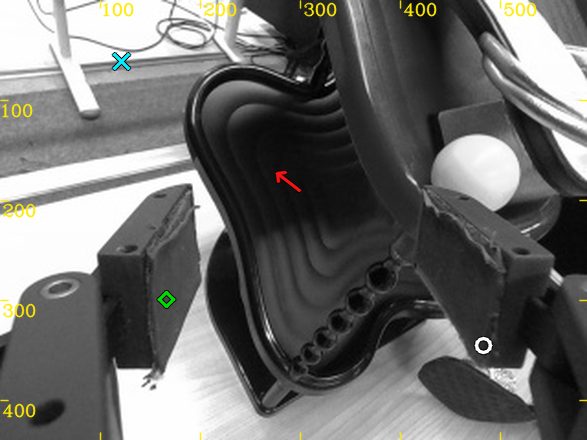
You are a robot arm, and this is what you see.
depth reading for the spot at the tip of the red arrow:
367 millimetres
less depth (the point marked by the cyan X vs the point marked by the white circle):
the point marked by the white circle
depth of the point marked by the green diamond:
84 millimetres
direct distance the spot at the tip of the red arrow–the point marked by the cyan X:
1659 millimetres
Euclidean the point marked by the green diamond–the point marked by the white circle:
67 millimetres
